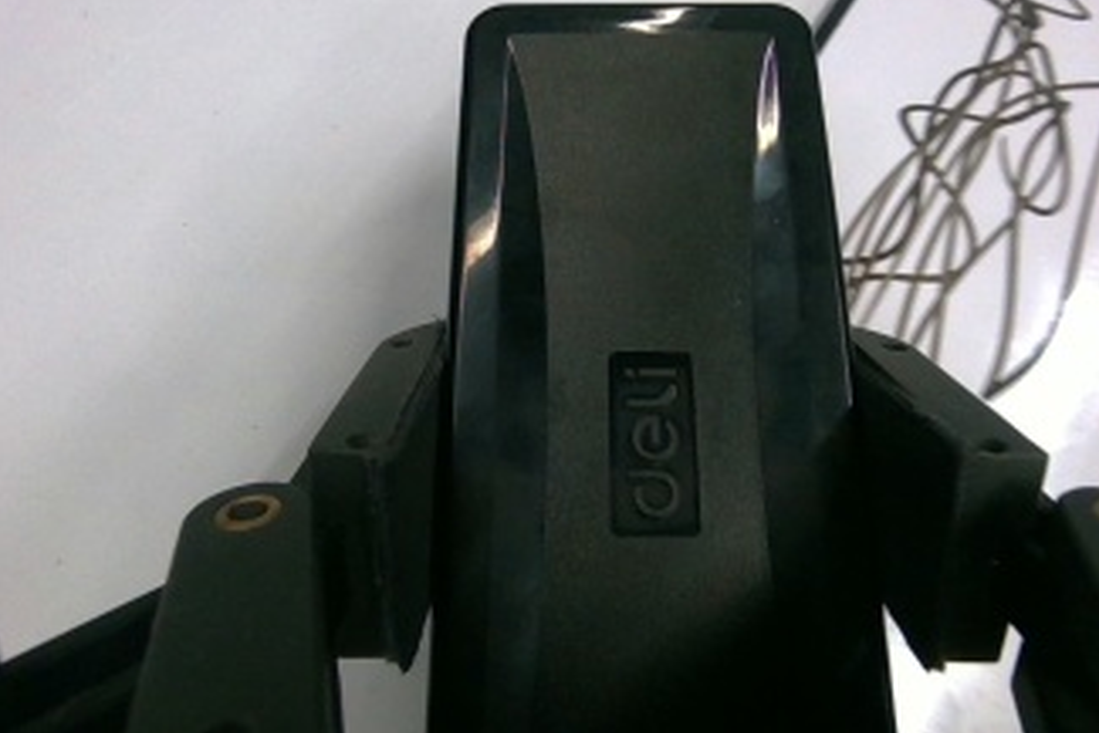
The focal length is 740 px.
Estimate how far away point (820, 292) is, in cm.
8.4
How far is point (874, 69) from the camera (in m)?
0.153
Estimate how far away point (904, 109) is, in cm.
15.0
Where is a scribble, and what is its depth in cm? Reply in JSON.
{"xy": [985, 197], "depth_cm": 14.3}
